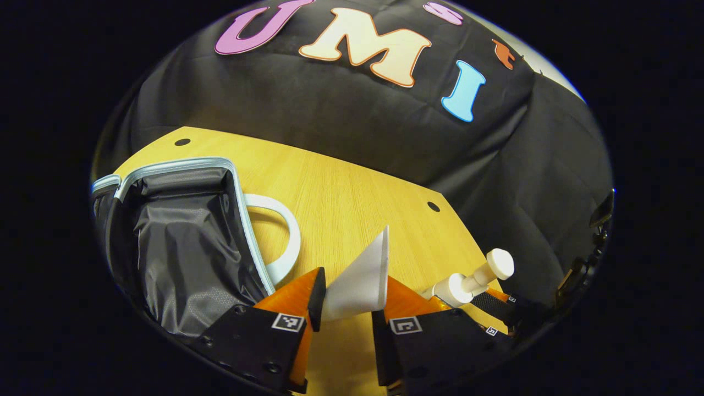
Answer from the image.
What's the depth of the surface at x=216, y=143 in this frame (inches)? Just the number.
15.5
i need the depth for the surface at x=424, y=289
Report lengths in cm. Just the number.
25.4
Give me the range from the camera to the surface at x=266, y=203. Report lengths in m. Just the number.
0.231
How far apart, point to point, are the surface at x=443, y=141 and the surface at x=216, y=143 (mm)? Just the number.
749
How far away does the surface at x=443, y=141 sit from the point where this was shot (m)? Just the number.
0.525
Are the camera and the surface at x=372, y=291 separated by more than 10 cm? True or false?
false
